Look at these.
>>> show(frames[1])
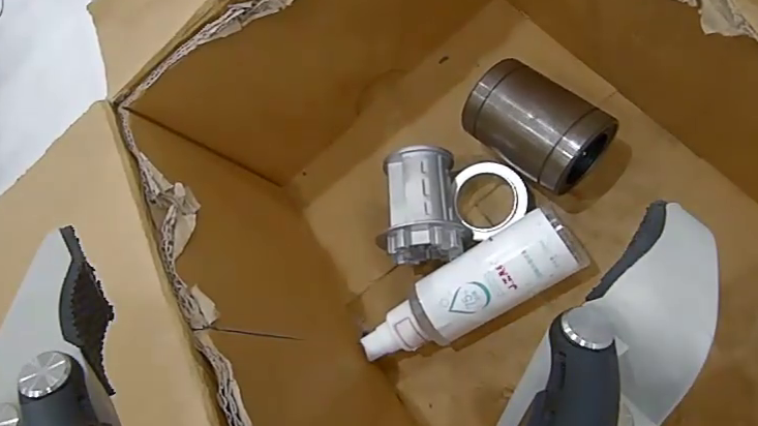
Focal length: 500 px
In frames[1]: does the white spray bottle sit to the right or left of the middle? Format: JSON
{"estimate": "right"}
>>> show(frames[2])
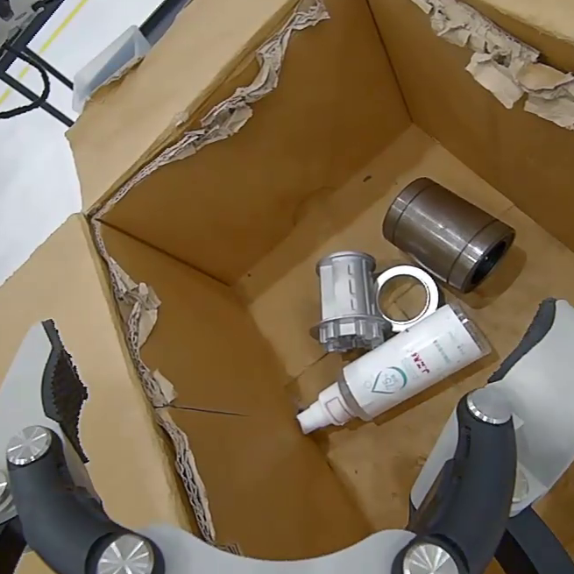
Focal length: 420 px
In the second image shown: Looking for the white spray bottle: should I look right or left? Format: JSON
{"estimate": "right"}
